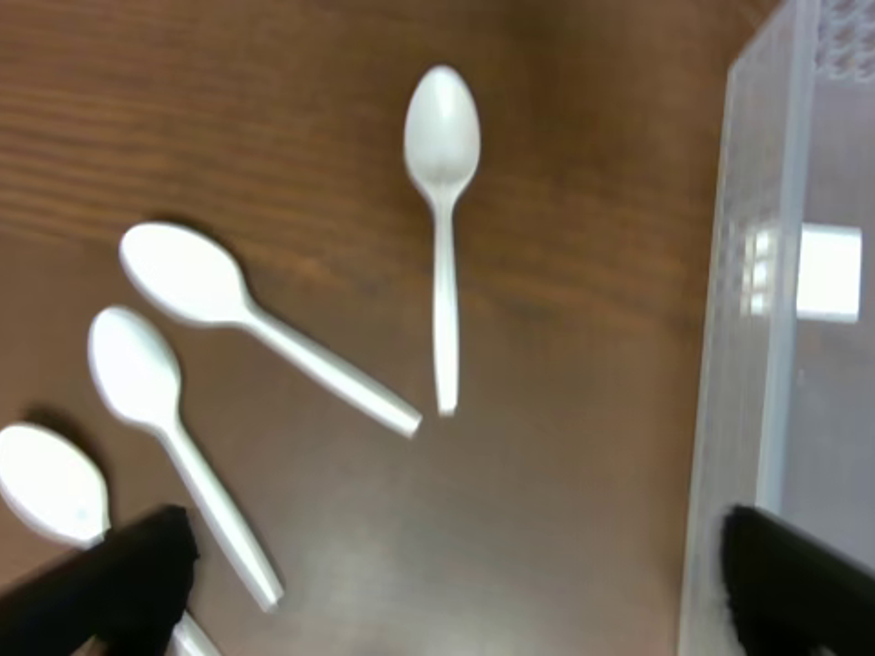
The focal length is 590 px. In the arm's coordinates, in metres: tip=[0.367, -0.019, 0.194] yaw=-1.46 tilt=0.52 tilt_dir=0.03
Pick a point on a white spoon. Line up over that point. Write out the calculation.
White spoon: at (181, 266)
Where the gripper would land: (430, 421)
Offset right in the image ≈ -0.123 m
Offset up in the image ≈ 0.075 m
Image right, in the arm's axes = (cos(yaw), sin(yaw)) = (cos(-1.46), sin(-1.46)) = (0.111, -0.994)
Image up, in the arm's axes = (-sin(yaw), cos(yaw)) = (0.994, 0.111)
Move = offset right · image right + offset up · image up = -0.123 · (0.111, -0.994) + 0.075 · (0.994, 0.111) = (0.061, 0.131) m
Goal = tip + move = (0.367, -0.019) + (0.061, 0.131) = (0.428, 0.112) m
Distance to move = √(0.061² + 0.131²) = 0.145 m
Lined up before moving (within 0.02 m)? 0.145 ≥ 0.02, so no
